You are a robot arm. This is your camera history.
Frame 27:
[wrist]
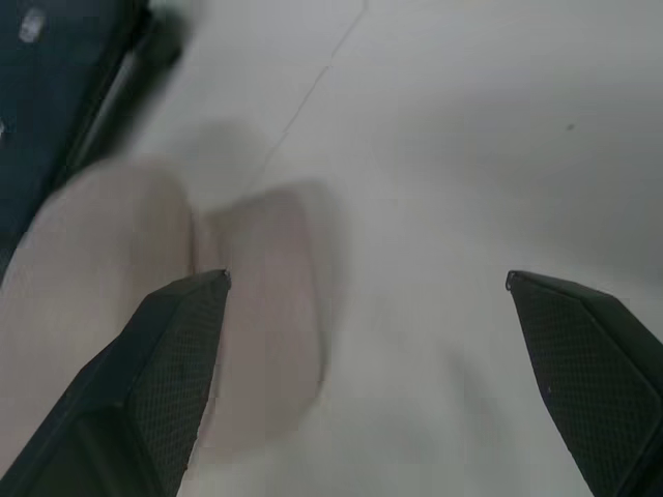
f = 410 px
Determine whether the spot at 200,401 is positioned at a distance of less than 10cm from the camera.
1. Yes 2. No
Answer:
1
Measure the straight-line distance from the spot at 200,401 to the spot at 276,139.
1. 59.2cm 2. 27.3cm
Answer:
2
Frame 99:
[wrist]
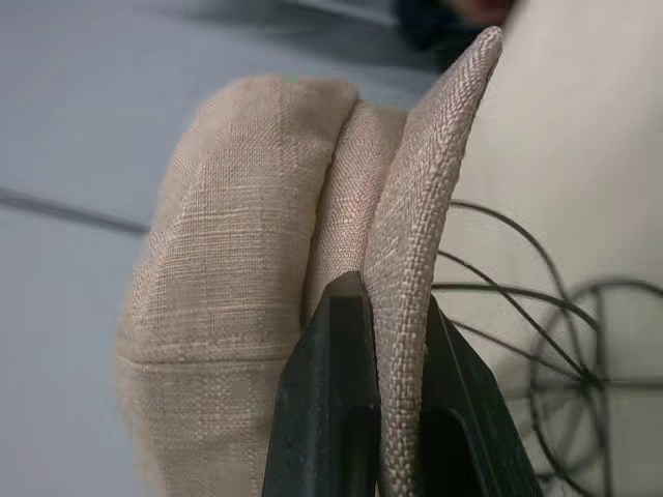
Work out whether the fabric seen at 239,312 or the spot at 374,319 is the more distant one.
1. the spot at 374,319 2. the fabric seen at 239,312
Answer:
2
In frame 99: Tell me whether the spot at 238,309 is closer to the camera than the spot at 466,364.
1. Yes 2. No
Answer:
2
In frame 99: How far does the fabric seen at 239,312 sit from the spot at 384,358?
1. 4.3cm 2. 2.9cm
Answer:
1
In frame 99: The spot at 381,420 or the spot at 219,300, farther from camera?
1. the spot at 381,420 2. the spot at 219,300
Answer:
2
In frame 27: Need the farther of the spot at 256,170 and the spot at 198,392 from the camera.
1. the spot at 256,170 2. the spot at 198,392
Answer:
1
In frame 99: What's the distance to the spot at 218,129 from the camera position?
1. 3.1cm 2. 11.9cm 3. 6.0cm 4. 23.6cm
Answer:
2
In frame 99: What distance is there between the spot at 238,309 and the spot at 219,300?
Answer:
0.5cm
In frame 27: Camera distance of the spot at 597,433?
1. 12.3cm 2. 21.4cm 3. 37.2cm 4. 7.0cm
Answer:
4
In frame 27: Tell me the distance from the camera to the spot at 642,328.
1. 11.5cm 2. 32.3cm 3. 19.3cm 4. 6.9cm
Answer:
4
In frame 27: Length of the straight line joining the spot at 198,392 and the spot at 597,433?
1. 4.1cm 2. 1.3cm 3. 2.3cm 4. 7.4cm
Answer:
4
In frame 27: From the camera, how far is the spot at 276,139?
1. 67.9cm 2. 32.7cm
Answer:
2
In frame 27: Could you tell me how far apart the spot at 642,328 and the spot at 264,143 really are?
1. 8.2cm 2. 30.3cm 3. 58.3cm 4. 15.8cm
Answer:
2
